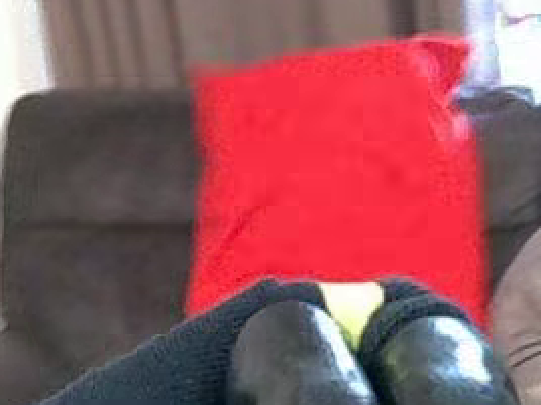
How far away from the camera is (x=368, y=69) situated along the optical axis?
103.4cm

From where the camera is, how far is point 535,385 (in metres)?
0.903

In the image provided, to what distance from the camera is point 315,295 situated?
4.13 inches

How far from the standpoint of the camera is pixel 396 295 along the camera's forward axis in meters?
0.105

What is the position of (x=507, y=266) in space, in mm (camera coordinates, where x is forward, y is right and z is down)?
(1002, 289, 81)

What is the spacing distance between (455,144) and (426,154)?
0.040m

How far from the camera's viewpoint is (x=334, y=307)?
0.339ft

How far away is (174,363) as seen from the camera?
0.105 meters

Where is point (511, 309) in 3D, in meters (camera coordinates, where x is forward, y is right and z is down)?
(0.925, 0.273, 0.122)

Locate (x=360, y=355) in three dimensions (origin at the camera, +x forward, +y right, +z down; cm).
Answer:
(9.2, 1.0, 1.8)

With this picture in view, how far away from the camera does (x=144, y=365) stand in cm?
10.7

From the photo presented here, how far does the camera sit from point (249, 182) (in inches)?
40.75

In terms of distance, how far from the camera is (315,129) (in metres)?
1.025
